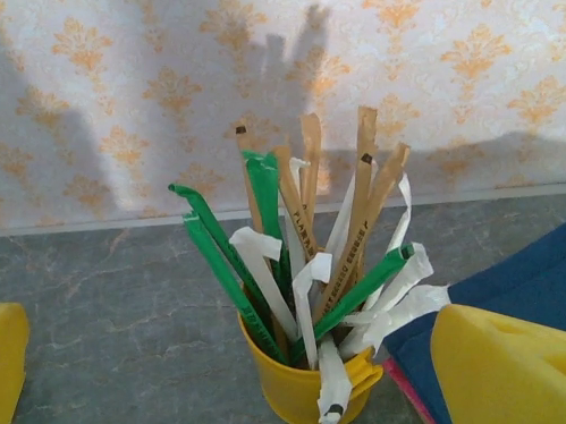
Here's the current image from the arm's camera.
how much distance between gripper fingers and the blue napkin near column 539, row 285
[centimeters]
Answer:
33.2 cm
